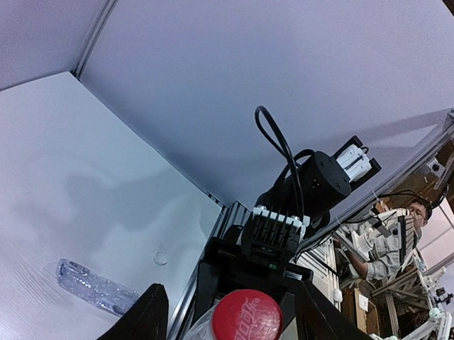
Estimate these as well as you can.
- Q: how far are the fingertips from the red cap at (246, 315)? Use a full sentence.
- The straight-line distance between the gripper tips and the red cap at (246, 315) is 1.5 cm.
